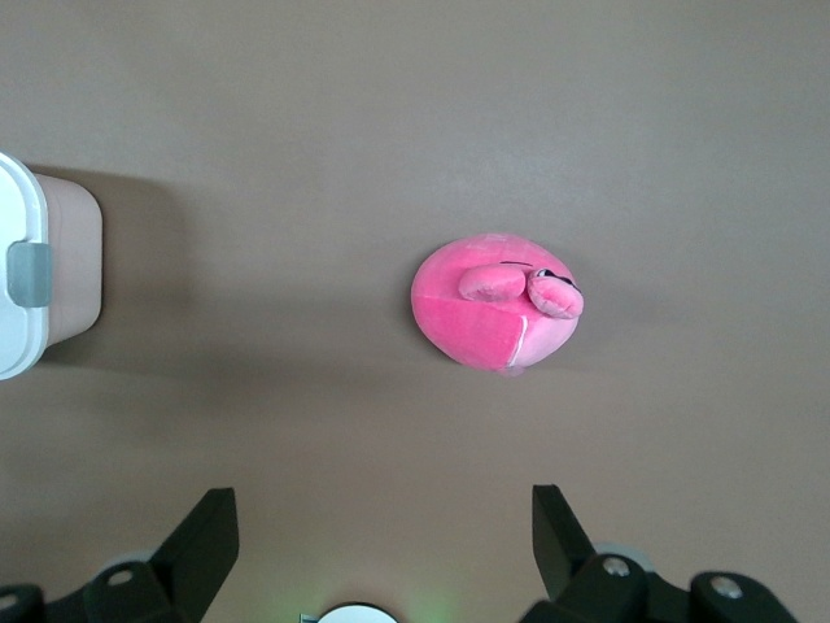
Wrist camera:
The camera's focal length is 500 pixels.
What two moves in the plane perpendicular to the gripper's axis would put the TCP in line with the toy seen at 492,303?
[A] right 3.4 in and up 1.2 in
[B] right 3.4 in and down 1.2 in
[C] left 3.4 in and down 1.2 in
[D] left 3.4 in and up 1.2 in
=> A
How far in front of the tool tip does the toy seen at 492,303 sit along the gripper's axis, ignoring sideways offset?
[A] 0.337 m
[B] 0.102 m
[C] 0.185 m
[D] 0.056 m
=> A
